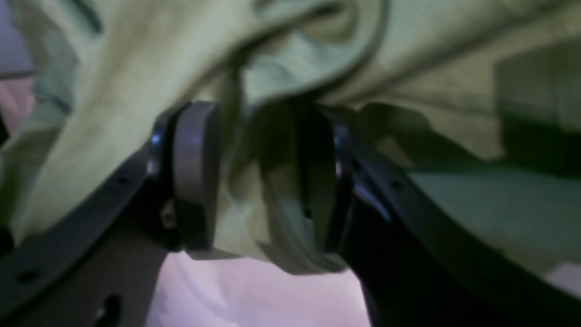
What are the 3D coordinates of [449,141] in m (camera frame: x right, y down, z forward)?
(0.051, -0.007, 0.117)

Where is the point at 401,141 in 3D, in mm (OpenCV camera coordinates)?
(38, -8, 124)

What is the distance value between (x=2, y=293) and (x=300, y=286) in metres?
0.17

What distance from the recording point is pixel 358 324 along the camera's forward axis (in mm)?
184

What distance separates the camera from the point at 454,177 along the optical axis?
118 mm

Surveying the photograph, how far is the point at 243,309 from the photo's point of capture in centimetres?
25.0

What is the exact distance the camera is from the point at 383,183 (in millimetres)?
83

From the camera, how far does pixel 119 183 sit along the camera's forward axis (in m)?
0.08

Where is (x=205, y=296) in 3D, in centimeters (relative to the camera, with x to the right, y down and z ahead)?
(-7.1, 11.0, 28.1)

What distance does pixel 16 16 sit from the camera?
1.176 feet

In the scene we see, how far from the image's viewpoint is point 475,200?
0.11 m

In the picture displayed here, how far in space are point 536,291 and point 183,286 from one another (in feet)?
0.96

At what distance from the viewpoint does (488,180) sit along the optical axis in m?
0.11

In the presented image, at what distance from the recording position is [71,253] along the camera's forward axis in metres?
0.06

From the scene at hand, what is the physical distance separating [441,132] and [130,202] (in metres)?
0.10

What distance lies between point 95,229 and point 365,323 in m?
0.15
